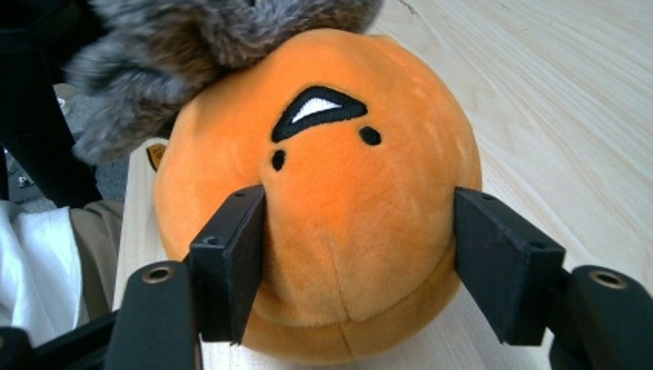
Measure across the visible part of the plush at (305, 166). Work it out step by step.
Real size ≈ 9.0 cm
Edges: (249, 70), (406, 337)
Apparent size = √((406 - 249)² + (337 - 70)²) = 310 px
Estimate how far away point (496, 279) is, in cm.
7.5
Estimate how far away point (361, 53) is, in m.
0.101
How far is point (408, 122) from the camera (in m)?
0.092
